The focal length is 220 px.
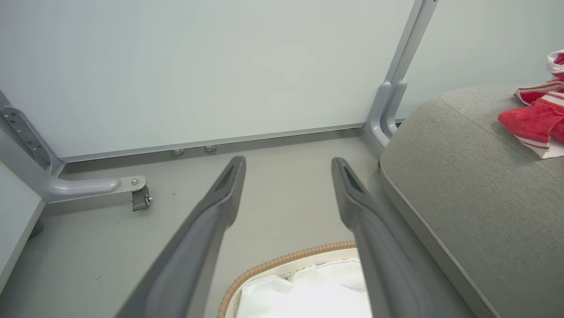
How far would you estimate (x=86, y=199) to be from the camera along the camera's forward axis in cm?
53.1

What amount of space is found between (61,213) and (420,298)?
73.8 cm

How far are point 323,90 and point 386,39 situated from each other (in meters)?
0.21

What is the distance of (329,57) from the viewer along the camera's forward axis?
55.9 centimetres

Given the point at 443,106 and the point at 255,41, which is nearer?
the point at 443,106

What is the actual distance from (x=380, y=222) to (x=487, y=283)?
0.44 m

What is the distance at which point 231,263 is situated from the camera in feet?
1.50

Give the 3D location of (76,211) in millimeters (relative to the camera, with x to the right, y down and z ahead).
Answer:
(-507, 148, 507)

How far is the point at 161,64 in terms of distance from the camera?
0.46 meters

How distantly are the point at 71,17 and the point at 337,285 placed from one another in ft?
2.24

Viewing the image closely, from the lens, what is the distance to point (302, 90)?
604mm

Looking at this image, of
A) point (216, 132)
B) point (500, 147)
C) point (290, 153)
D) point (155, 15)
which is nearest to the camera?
point (500, 147)

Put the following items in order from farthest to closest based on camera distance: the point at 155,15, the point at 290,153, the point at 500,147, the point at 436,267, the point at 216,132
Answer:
the point at 290,153
the point at 216,132
the point at 436,267
the point at 155,15
the point at 500,147

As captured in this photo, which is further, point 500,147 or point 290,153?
point 290,153

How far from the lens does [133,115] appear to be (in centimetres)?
50.9

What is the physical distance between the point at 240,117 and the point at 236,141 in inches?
3.40

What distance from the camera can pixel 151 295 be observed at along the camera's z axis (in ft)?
0.16

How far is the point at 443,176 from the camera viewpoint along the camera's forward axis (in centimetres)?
38.6

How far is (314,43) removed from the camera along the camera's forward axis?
52.4 cm

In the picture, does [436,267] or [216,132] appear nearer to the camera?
[436,267]

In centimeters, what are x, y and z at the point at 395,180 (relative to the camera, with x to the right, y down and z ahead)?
(26.7, 6.7, 50.3)

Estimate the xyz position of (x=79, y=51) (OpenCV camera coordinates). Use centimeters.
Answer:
(-39.1, -19.5, 39.3)

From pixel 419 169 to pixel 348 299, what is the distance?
0.29 metres
